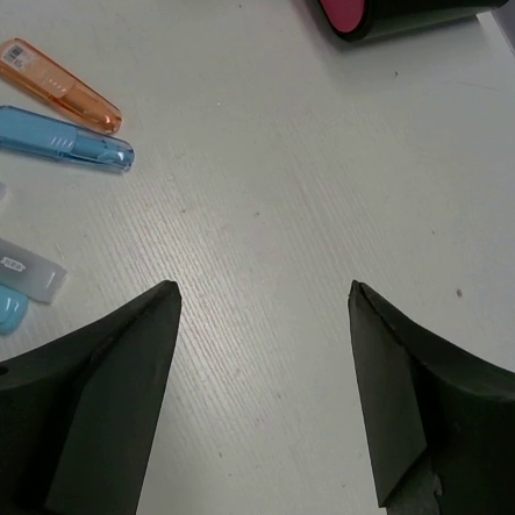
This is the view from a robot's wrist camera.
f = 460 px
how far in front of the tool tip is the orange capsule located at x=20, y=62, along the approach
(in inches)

Around 7.5 inches to go.

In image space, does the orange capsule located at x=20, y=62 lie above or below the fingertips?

The orange capsule located at x=20, y=62 appears above the fingertips in the picture.

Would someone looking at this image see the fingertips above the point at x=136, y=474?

Yes.

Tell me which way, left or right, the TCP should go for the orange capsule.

That's left.

